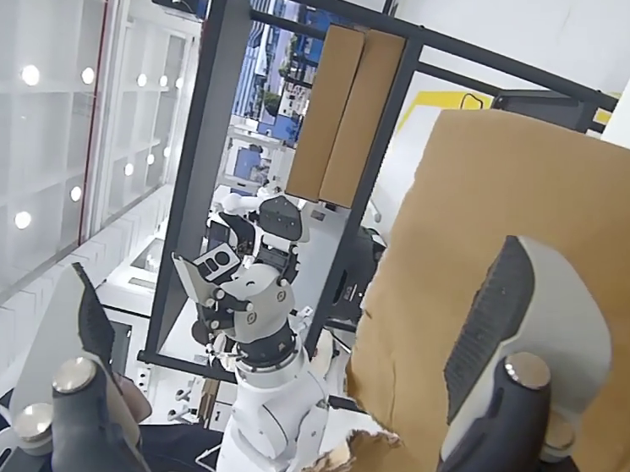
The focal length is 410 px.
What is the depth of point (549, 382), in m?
0.072
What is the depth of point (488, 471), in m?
0.064
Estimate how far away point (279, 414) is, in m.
0.411
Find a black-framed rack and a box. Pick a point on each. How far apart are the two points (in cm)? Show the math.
Black-framed rack: pixel (232, 18), depth ≈ 68.9 cm
Box: pixel (359, 64), depth ≈ 65.1 cm
Gap in the image plane ≈ 23.2 cm
Depth gap = 68.9 - 65.1 = 3.8 cm
Distance = √(gap in the image plane² + depth gap²) = √(23.2² + 3.8²) = 23.5 cm
